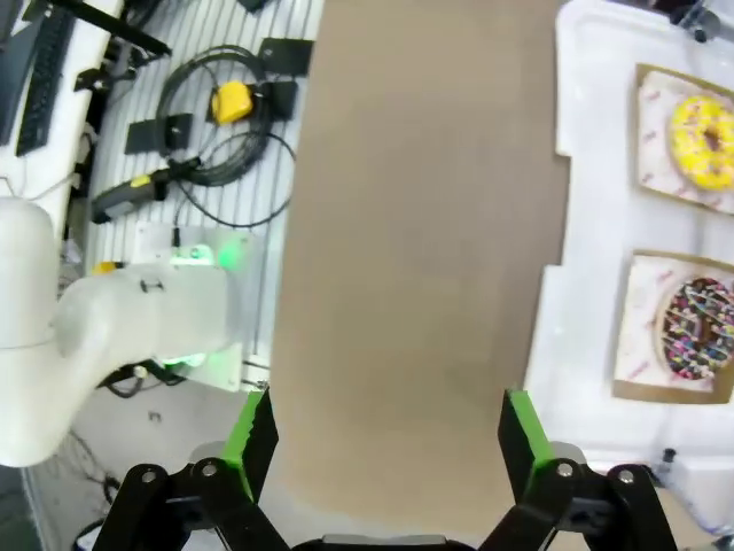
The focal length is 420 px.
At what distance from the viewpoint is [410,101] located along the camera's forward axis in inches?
15.01

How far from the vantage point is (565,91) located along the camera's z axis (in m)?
0.323

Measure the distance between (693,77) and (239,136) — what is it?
0.596 meters

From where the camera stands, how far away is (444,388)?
38.5cm

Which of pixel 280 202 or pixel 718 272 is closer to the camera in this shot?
pixel 718 272

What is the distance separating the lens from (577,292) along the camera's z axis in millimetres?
343

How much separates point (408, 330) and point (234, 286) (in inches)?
12.07

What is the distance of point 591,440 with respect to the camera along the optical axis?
0.339m

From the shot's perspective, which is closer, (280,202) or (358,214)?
(358,214)

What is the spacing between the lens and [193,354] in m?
0.543

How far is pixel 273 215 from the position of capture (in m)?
0.579

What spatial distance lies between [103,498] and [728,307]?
2548 millimetres

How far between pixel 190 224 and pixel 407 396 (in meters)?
0.434

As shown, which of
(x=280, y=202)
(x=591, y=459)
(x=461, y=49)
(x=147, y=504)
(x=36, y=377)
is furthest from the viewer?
(x=280, y=202)

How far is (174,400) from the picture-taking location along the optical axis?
154.6 centimetres

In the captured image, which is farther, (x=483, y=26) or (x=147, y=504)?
(x=483, y=26)

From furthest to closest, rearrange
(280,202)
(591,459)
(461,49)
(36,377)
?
1. (280,202)
2. (461,49)
3. (591,459)
4. (36,377)

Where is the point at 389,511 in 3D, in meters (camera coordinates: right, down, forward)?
(0.023, 0.244, 0.405)

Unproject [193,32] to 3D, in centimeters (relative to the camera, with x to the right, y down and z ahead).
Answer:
(-31.7, -45.7, 61.0)

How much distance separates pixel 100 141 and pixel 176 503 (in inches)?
32.32

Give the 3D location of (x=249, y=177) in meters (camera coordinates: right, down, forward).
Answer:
(-0.177, -0.161, 0.592)

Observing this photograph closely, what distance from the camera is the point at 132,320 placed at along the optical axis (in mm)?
399

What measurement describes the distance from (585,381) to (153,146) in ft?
2.335
